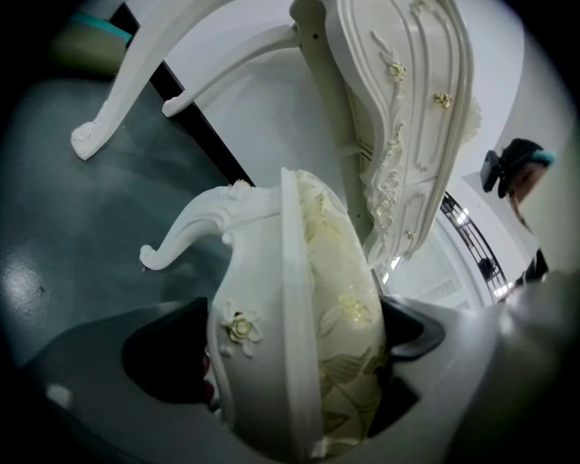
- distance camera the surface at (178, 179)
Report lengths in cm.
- Approximately 36.6 centimetres.
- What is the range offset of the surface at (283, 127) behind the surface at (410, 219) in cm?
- Approximately 12.7 centimetres.
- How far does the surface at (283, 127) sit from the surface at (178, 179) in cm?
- Approximately 43.9 centimetres.
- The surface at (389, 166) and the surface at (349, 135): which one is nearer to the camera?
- The surface at (389, 166).
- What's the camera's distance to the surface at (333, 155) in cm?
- Approximately 56.9 centimetres.
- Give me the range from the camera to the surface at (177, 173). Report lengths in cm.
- Approximately 36.2 centimetres.
